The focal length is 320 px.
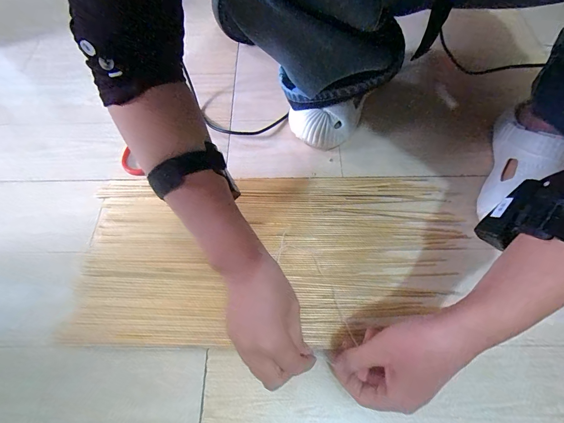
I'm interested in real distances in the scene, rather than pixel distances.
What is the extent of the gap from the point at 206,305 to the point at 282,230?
137 millimetres

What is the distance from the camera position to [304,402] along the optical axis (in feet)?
1.137

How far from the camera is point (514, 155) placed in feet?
1.364

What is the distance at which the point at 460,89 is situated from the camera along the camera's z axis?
0.535 m

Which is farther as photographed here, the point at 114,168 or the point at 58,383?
the point at 114,168

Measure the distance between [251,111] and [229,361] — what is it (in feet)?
1.309

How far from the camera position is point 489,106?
0.514 meters

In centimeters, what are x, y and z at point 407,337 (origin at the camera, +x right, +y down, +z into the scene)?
(10.7, 10.8, 27.0)

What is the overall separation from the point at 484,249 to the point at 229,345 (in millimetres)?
344

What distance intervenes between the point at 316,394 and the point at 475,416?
0.543 ft

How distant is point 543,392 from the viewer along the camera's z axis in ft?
1.111

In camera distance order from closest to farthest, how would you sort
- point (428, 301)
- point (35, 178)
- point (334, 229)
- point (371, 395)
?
point (371, 395), point (428, 301), point (334, 229), point (35, 178)

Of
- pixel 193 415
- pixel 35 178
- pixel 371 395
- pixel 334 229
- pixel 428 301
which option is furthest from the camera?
pixel 35 178

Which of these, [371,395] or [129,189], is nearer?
[371,395]

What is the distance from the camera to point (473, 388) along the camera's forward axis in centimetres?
34.0

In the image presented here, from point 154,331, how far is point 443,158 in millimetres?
476

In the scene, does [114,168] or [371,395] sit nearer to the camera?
[371,395]

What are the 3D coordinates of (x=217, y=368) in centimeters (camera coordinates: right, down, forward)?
(-7.4, 17.9, 35.9)

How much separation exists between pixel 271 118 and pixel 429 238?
1.060 feet

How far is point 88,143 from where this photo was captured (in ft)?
1.680

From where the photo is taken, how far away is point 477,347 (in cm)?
25.0

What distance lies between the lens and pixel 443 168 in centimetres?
48.0

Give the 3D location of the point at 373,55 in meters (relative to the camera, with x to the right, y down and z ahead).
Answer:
(0.125, -0.213, 0.430)
